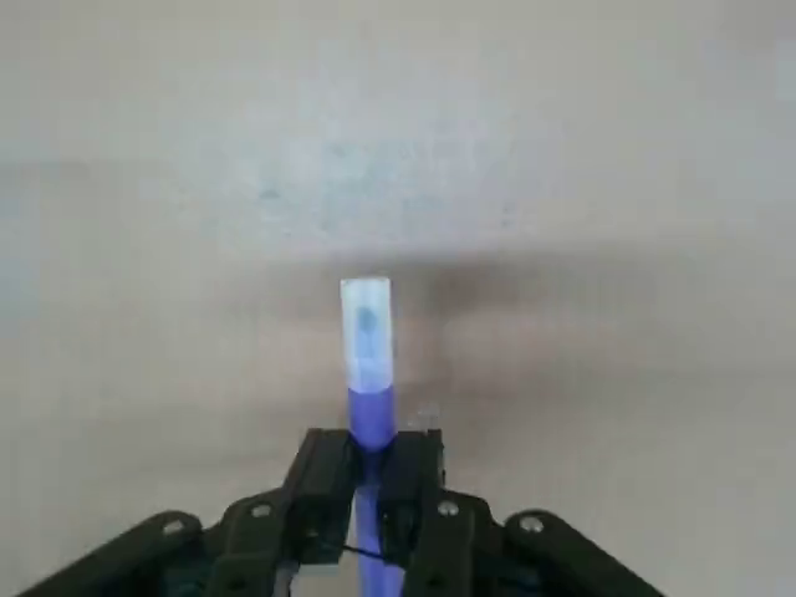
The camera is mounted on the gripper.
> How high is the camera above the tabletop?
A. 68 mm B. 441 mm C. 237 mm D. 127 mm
C
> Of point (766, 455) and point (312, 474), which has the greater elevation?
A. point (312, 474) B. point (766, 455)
A
